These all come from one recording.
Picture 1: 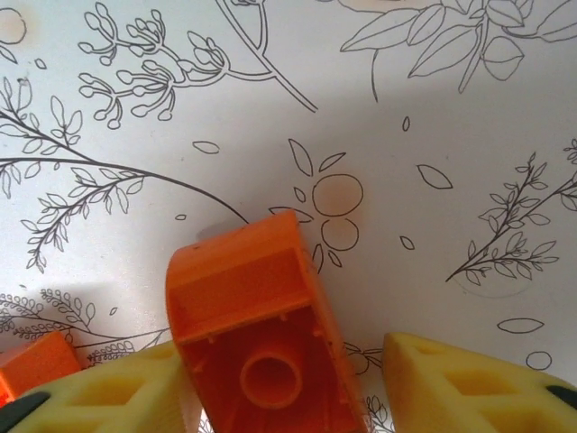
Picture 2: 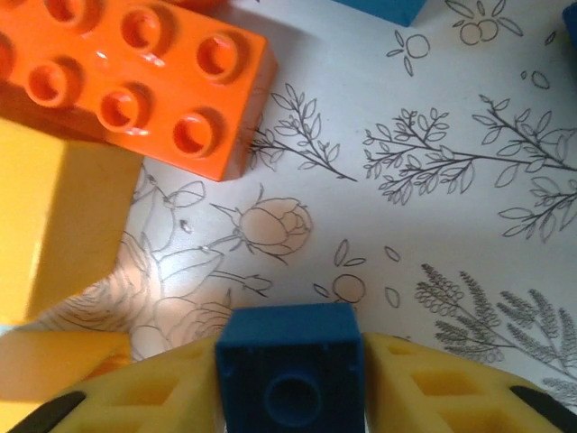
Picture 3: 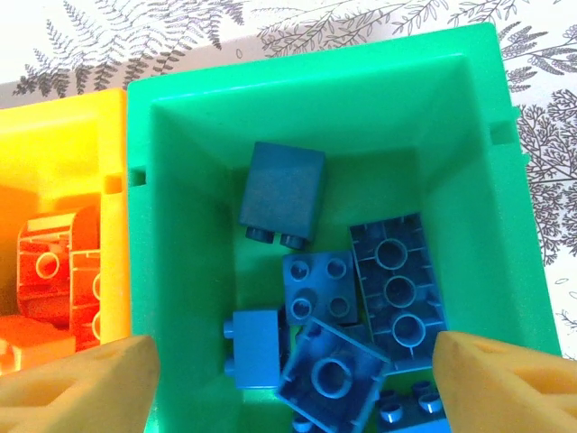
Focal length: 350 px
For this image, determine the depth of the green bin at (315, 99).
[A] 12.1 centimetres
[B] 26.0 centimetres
[A]

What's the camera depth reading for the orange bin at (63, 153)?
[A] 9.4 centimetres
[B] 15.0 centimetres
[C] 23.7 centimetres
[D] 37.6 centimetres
[B]

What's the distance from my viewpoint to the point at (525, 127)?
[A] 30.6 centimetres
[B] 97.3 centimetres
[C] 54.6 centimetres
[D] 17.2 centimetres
[D]

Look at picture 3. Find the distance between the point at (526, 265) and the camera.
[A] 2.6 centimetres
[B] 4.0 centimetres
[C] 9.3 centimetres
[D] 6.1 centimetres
[C]

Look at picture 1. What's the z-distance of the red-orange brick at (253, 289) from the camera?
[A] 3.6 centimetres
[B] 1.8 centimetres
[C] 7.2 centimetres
[C]

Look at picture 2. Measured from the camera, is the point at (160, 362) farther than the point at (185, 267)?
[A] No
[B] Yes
[A]

